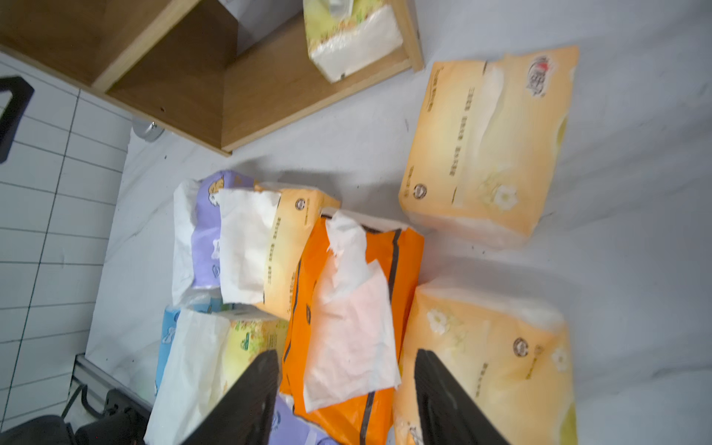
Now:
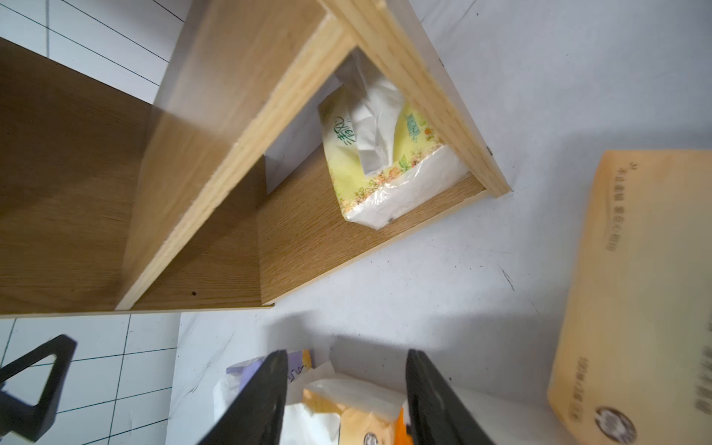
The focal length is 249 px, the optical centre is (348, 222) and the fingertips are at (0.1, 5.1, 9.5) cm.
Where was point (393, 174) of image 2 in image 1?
[351, 25]
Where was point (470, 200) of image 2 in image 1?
[398, 67]
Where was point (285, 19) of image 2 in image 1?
out of view
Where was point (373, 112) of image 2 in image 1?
out of view
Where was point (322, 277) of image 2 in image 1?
[279, 127]
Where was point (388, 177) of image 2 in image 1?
[346, 25]
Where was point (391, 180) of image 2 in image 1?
[348, 29]
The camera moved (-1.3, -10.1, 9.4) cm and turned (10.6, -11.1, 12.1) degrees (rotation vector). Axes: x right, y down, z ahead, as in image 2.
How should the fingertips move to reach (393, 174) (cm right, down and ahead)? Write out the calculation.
In image 1: (351, 25)
Lens distortion: small, but non-square pixels can throw off triangulation
Depth: about 16.3 cm
Right of the camera: about 3.0 cm
Down from the camera: about -3.0 cm
Offset = (right, down, depth) - fingertips = (3.0, -3.0, 16.3) - (0.1, 5.1, 9.5) = (2.9, -8.1, 6.8) cm
If I closed now, would that point be between the fingertips? no
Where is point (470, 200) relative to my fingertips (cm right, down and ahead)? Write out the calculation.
In image 1: (398, 67)
Lens distortion: small, but non-square pixels can throw off triangulation
Depth: about 18.9 cm
Right of the camera = (x - centre x) * depth / focal length = (470 - 348) * 18.9 / 249 = 9.3 cm
Down from the camera = (y - centre y) * depth / focal length = (200 - 222) * 18.9 / 249 = -1.7 cm
Offset = (right, down, depth) - fingertips = (9.3, -1.7, 18.9) - (0.1, 5.1, 9.5) = (9.2, -6.8, 9.4) cm
If I closed now, would that point be between the fingertips? no
